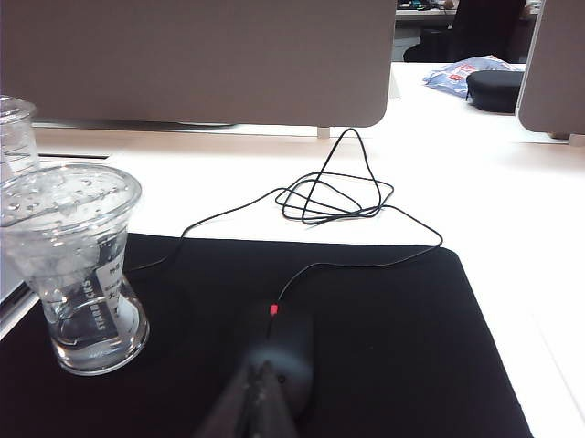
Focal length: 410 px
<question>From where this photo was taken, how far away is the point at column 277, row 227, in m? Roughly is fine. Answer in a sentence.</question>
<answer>In camera coordinates, the point at column 277, row 227 has a depth of 0.45 m.</answer>
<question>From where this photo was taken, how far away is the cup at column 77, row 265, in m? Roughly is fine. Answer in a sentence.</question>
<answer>In camera coordinates, the cup at column 77, row 265 has a depth of 0.23 m.</answer>
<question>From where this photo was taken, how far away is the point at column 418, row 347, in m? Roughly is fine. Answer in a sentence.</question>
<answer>In camera coordinates, the point at column 418, row 347 has a depth of 0.30 m.</answer>
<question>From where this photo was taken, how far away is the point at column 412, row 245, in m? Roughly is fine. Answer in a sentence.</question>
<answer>In camera coordinates, the point at column 412, row 245 has a depth of 0.41 m.</answer>
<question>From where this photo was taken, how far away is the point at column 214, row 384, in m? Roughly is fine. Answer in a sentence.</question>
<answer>In camera coordinates, the point at column 214, row 384 has a depth of 0.27 m.</answer>
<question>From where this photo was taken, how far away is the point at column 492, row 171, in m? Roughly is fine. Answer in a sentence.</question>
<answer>In camera coordinates, the point at column 492, row 171 has a depth of 0.58 m.</answer>
